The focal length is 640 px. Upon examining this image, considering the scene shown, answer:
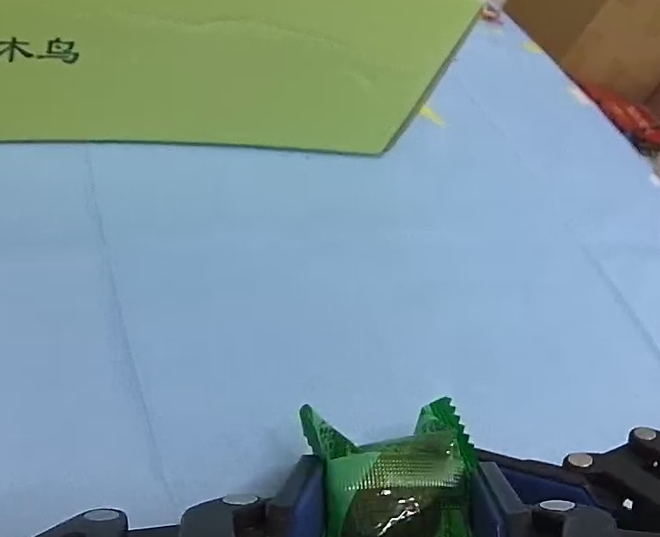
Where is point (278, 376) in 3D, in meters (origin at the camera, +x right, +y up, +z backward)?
(-0.016, -0.033, -0.194)

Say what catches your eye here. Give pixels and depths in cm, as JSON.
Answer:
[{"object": "candy", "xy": [399, 510], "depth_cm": 13.3}, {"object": "box", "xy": [92, 46], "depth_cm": 19.6}, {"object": "worktop", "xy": [49, 304], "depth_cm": 17.6}]

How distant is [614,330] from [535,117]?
205mm

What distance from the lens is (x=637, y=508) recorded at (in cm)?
14.6

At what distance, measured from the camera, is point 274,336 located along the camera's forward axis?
20.4 cm

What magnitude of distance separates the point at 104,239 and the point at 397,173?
15.1 centimetres

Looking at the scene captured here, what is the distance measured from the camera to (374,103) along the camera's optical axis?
272 millimetres

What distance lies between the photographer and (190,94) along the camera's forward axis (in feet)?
0.756

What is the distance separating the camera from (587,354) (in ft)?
0.889

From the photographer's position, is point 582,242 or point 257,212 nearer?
point 257,212

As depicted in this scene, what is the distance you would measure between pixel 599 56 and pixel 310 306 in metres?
0.808

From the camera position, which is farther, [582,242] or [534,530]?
[582,242]

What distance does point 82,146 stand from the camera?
22.5cm

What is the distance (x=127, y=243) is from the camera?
0.204m

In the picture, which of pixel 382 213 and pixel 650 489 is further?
pixel 382 213

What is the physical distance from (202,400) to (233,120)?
0.120 m

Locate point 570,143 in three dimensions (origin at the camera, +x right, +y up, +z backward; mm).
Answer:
(173, 94, -439)

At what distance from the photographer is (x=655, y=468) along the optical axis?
161mm
